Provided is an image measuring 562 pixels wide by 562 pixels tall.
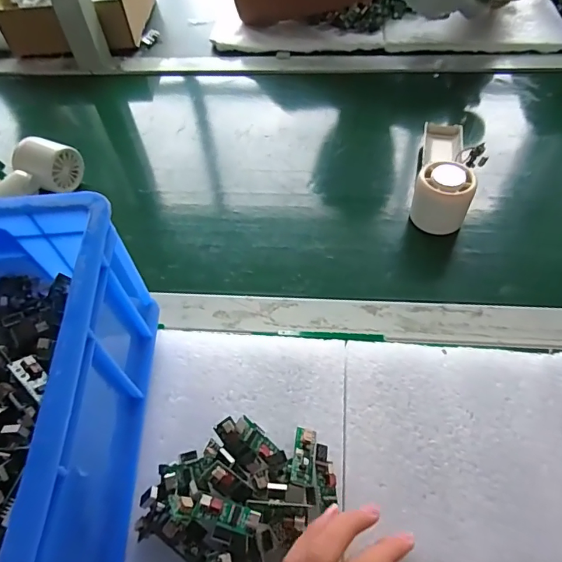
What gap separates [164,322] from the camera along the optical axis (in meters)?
0.411

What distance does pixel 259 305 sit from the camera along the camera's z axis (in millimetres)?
419

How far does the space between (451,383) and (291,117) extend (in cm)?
89.2

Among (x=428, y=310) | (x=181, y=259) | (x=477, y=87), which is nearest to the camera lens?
(x=428, y=310)

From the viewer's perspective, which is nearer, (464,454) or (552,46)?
(464,454)

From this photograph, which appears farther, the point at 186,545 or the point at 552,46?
the point at 552,46

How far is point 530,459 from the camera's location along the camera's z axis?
0.978ft

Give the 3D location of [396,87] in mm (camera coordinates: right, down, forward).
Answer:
(288, -483, 1113)

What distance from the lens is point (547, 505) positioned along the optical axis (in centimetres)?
28.2

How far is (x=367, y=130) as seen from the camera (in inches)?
48.07

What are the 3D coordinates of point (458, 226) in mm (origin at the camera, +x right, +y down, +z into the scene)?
(185, -57, 464)

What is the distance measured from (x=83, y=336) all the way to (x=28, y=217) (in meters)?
0.112

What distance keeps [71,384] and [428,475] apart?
9.01 inches

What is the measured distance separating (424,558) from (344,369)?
12.8 centimetres

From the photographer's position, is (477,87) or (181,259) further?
(477,87)

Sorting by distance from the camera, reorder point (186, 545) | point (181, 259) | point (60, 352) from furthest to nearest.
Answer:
point (181, 259) > point (186, 545) > point (60, 352)

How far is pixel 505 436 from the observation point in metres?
0.308

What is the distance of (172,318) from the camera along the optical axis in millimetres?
415

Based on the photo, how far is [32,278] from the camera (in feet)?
1.110

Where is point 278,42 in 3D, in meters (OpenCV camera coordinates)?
(-0.003, -0.381, 0.714)

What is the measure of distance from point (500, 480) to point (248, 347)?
198 millimetres

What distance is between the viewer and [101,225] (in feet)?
0.903

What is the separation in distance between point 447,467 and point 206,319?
0.232 meters
